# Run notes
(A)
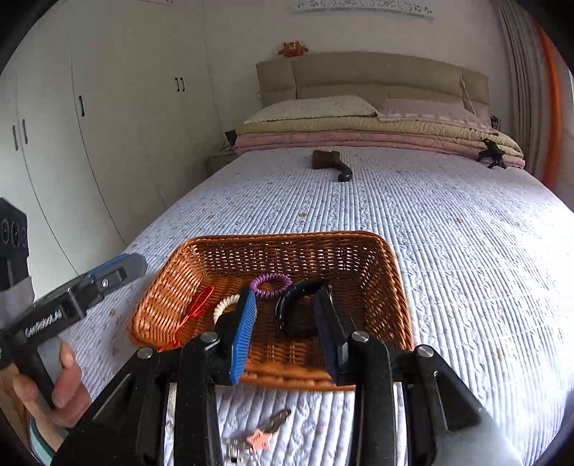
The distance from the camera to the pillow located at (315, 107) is 1008 millimeters.
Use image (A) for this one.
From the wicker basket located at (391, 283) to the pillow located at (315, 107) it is 1096 millimeters.
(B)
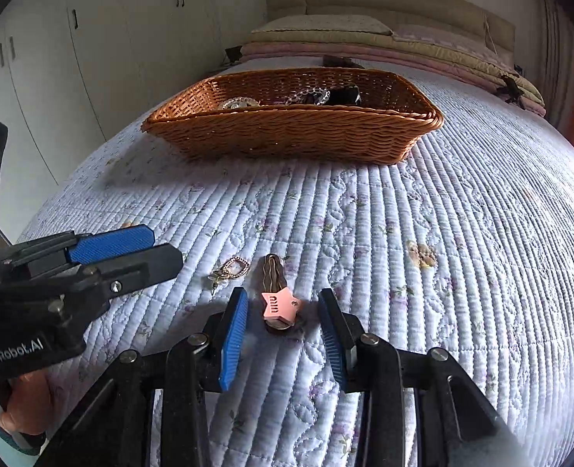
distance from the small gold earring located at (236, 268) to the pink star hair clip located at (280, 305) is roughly 43 millimeters
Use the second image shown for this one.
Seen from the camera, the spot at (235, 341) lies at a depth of 86 millimeters.
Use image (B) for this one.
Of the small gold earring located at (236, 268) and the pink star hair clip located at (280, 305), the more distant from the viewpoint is the small gold earring.
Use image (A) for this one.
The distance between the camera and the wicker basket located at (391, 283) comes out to 196 millimeters.
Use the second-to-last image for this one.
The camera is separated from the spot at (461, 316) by 204 millimeters.
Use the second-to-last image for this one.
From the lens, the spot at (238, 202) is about 563 millimeters away.
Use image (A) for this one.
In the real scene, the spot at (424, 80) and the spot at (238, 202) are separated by 1611 millimeters, point to point.
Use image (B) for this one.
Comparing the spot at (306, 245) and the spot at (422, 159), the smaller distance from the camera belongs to the spot at (306, 245).
